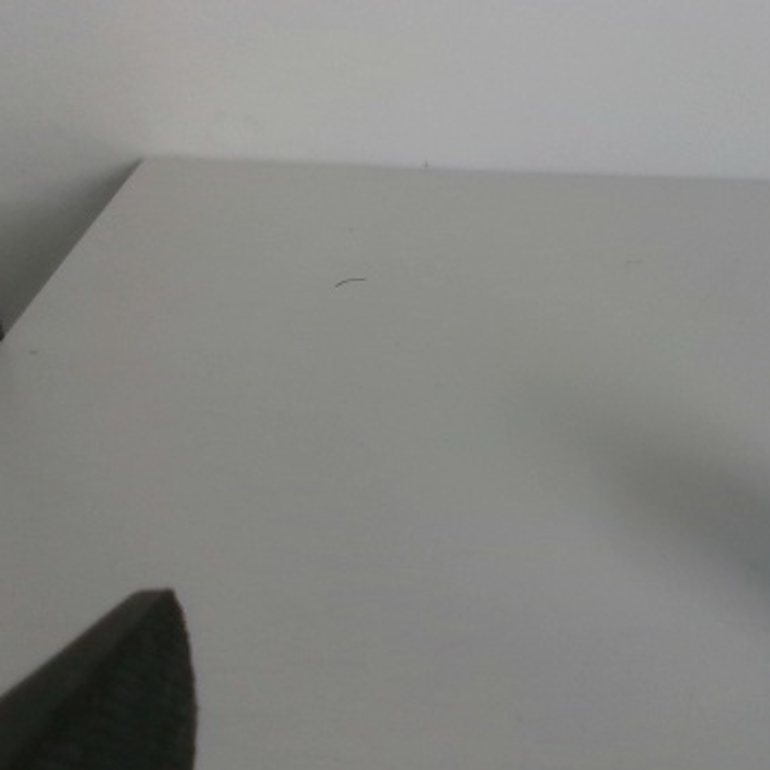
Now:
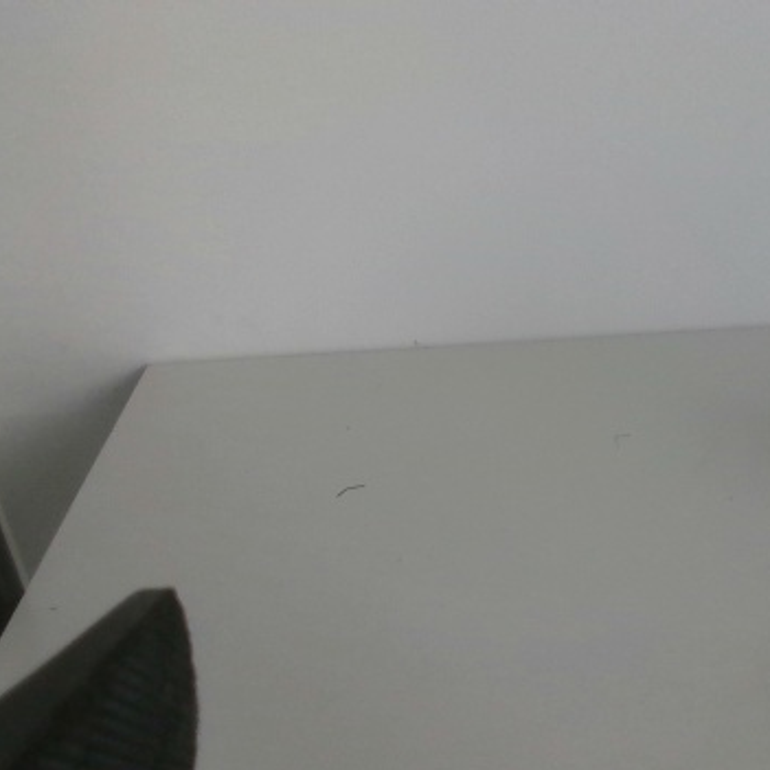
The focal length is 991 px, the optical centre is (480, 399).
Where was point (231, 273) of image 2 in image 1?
[239, 64]
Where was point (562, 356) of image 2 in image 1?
[575, 190]
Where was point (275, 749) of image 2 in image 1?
[255, 491]
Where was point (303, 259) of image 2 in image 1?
[316, 57]
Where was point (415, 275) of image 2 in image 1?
[432, 87]
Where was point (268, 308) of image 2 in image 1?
[275, 107]
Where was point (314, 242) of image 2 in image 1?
[330, 38]
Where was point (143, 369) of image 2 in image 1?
[138, 162]
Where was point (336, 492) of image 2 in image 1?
[333, 284]
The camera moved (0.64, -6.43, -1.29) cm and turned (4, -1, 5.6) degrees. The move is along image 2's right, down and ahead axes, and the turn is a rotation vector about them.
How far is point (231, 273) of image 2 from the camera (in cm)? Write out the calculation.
In image 1: (239, 64)
Lens distortion: small
With the camera's turn undone = (239, 64) rotated by (-4, 1, -5.6) degrees = (234, 164)
Disparity in y = 164 - 273 = -109 px
Pixels from centre = 164 - 399 = -235 px
Depth = (focal length * move down - pixels from centre * move ahead) / disparity = (991 * (-6.43) - (-235) * (-1.29)) / (-109) = (-6372.13 - 303.15) / (-109) = -6675.28 / (-109) = 61.2 cm
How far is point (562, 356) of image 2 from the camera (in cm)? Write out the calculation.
In image 1: (575, 190)
Lens distortion: small
With the camera's turn undone = (575, 190) rotated by (-4, 1, -5.6) degrees = (574, 252)
Disparity in y = 252 - 356 = -104 px
Pixels from centre = 252 - 399 = -147 px
Depth = (focal length * move down - pixels from centre * move ahead) / disparity = (991 * (-6.43) - (-147) * (-1.29)) / (-104) = (-6372.13 - 189.63) / (-104) = -6561.76 / (-104) = 63.1 cm
